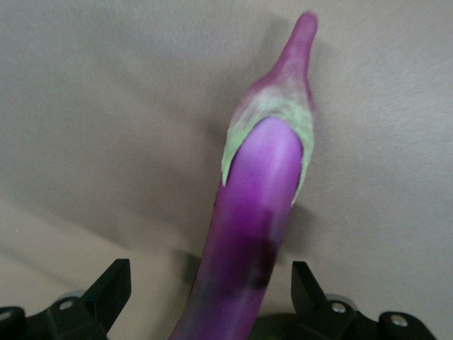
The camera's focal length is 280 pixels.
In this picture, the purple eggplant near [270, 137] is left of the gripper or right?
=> It's right for the purple eggplant near [270, 137].
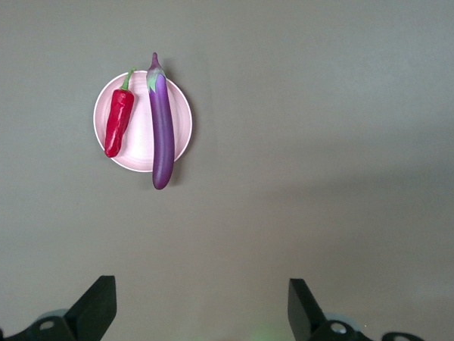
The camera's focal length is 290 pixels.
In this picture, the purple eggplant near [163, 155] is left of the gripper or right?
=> It's left for the purple eggplant near [163, 155].
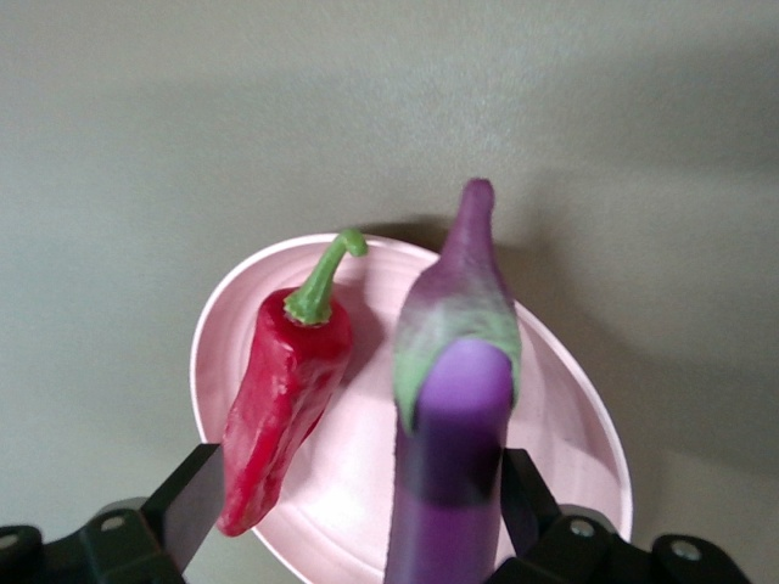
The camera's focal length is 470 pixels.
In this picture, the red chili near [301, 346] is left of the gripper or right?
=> It's left for the red chili near [301, 346].
